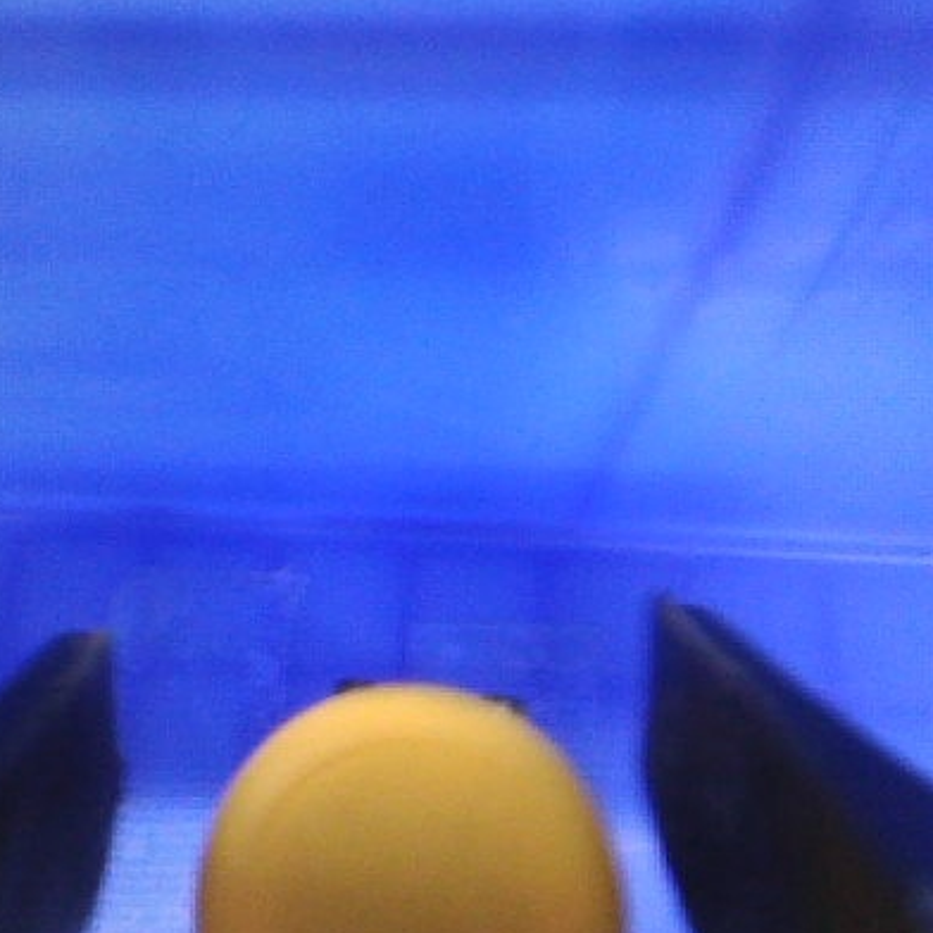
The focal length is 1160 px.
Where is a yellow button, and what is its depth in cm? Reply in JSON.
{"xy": [408, 841], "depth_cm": 10.2}
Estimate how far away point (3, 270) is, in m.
0.102
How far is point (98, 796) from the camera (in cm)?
10.9
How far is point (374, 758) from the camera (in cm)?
10.4
